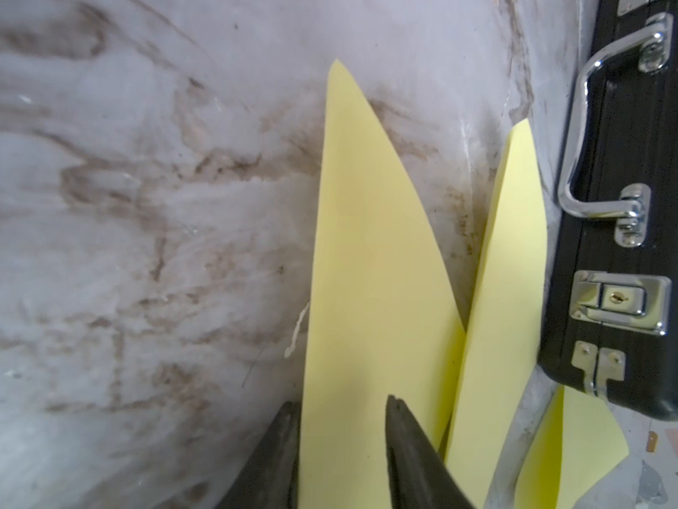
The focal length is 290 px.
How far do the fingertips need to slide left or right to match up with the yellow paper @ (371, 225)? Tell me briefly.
Probably 0.009 m to the right.

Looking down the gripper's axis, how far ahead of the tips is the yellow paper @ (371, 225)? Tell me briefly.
About 0.040 m.

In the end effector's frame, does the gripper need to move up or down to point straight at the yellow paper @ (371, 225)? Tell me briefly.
You'd move up.

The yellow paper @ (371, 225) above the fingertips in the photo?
Yes.

